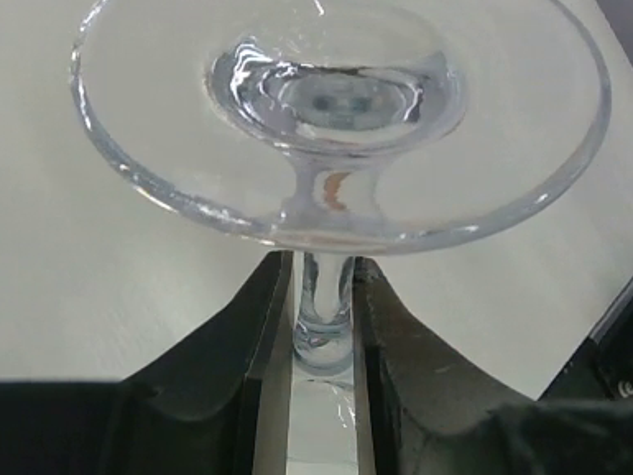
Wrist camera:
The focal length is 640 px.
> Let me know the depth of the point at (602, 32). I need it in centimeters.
71.4
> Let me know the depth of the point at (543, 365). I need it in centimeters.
50.5
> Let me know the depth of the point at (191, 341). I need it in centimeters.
9.5
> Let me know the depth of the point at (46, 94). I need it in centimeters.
33.5
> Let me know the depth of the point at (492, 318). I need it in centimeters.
48.5
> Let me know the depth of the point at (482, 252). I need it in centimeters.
49.6
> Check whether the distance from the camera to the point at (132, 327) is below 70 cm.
Yes.
